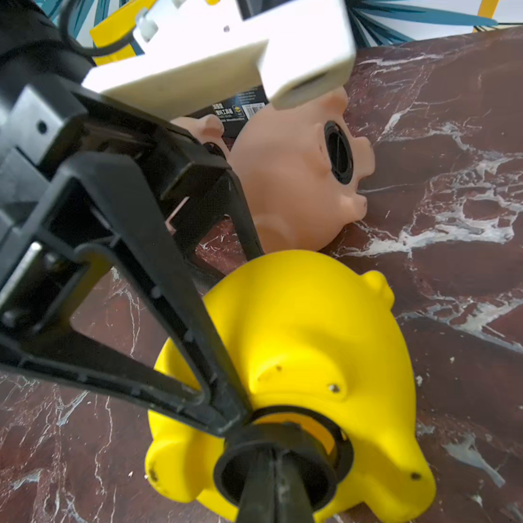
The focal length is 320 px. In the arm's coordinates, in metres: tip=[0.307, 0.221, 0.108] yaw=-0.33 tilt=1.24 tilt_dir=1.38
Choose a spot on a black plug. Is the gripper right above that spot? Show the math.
Black plug: at (225, 469)
Spot straight below the gripper: (344, 520)
Gap right in the picture: about -0.012 m
Gap up in the picture: about -0.002 m
Picture right, in the arm's axes = (cos(yaw), sin(yaw)) = (cos(-0.33), sin(-0.33)) = (0.946, -0.324)
Picture up, in the arm's axes = (-sin(yaw), cos(yaw)) = (0.324, 0.946)
Move = gap right * picture right + gap up * picture up = -0.012 * (0.946, -0.324) + (-0.002) * (0.324, 0.946) = (-0.012, 0.002) m
Goal = tip + move = (0.307, 0.221) + (-0.012, 0.002) = (0.295, 0.223) m
Length of the move = sqrt((-0.012)^2 + 0.002^2) = 0.012 m
Lined up (within 0.02 m)? 0.012 < 0.02, so yes
